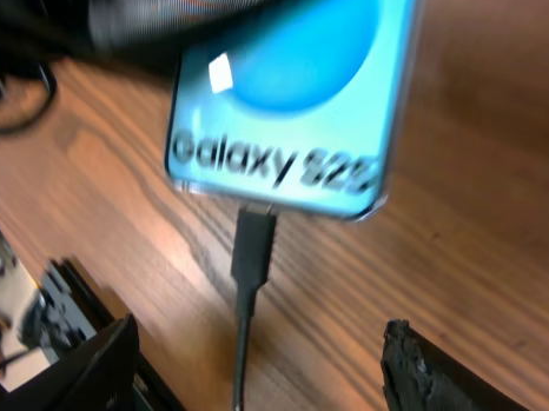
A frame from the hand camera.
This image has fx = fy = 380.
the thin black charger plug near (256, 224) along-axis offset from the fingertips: 1.4 in
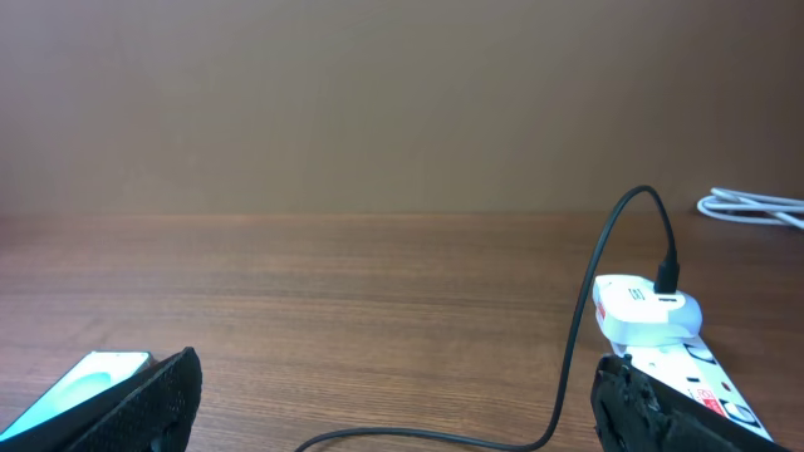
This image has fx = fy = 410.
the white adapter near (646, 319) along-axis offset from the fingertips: 6.9 in
